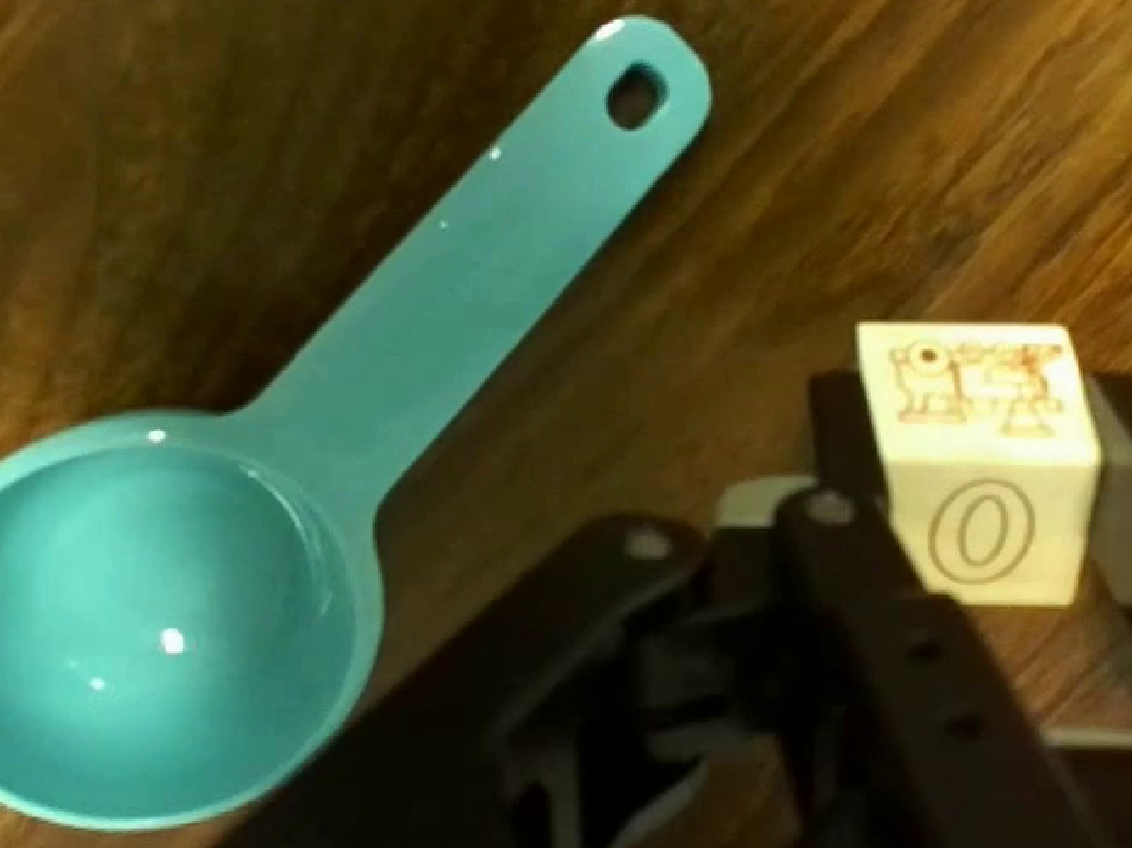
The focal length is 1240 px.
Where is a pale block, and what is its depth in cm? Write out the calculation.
Location: (975, 385)
Opposite edges: (979, 324), (979, 604)
Size in pixels = 604 - 324 = 280 px
Real size: about 3.7 cm
Depth = focal length * real size / size in pixels = 1240 * 3.7 / 280 = 16.4 cm
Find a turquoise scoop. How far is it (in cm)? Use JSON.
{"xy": [136, 597], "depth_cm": 19.0}
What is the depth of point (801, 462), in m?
0.225
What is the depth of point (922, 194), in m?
0.210
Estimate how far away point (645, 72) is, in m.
0.192
